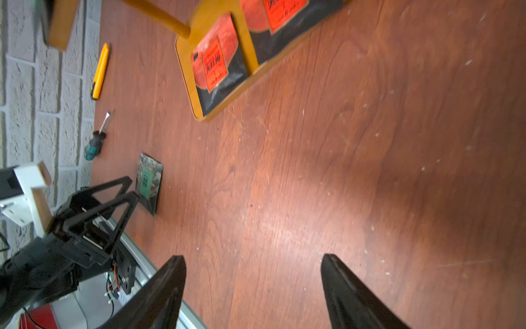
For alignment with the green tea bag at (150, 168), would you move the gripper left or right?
Left.
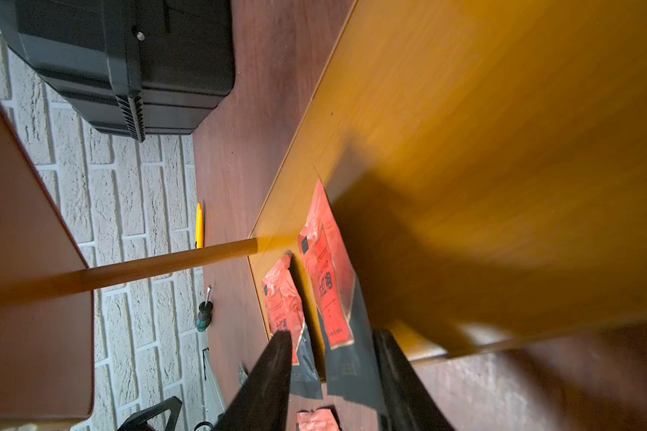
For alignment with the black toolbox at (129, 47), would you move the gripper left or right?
Left.
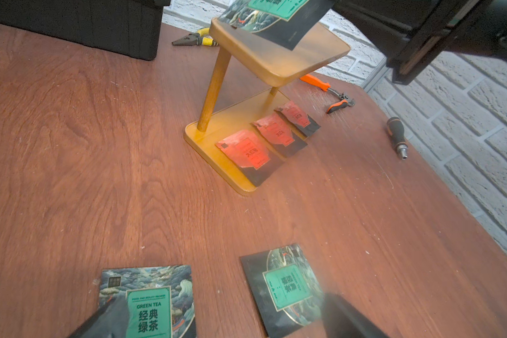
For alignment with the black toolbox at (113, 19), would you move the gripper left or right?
Left.
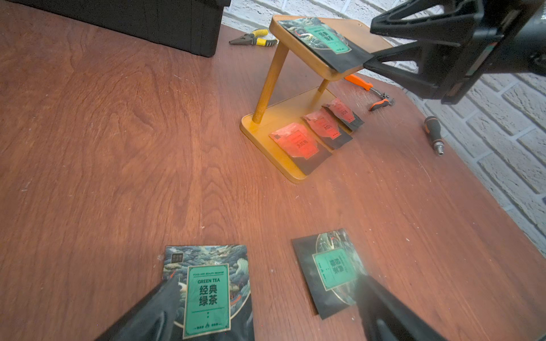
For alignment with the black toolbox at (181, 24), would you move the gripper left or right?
Left.
